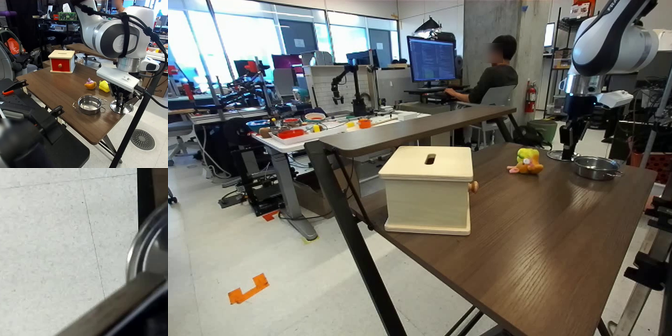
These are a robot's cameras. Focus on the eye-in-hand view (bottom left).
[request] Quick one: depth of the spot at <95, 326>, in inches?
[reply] 4 inches
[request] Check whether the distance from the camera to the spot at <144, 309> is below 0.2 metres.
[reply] yes
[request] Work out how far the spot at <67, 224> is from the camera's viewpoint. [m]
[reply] 0.95 metres
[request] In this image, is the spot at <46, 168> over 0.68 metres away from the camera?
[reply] yes
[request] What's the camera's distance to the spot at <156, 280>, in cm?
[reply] 12 centimetres
